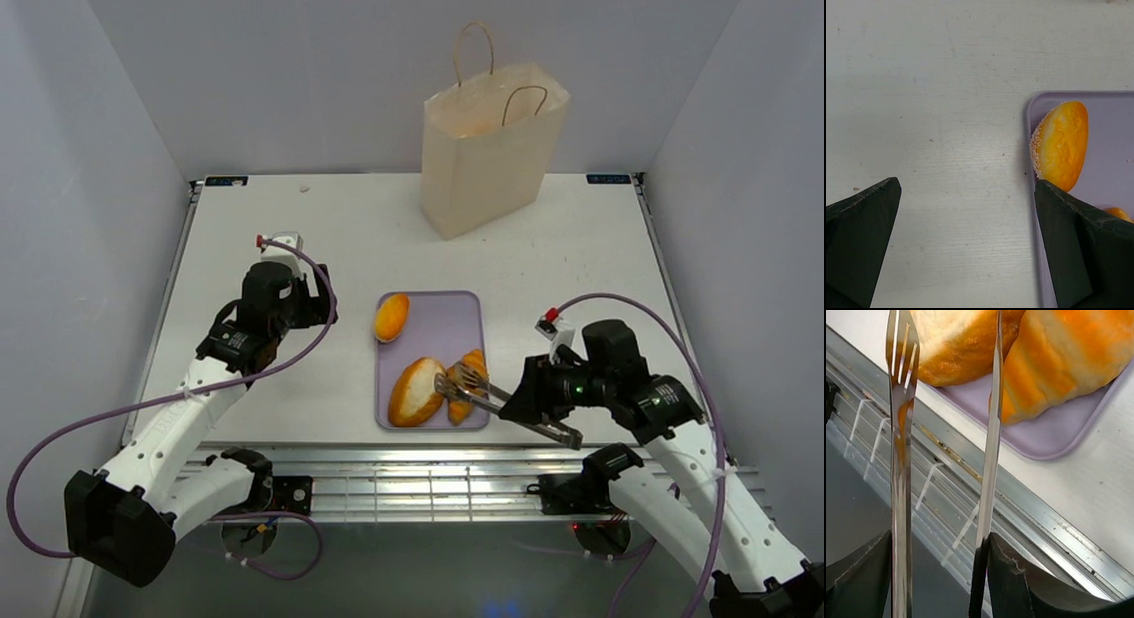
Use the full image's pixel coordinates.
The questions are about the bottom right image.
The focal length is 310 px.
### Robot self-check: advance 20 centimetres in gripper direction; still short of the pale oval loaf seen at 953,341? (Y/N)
N

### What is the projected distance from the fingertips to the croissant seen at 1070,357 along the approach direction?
0.107 metres

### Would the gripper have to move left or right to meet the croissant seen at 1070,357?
right

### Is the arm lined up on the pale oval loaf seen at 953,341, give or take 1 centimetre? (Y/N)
N

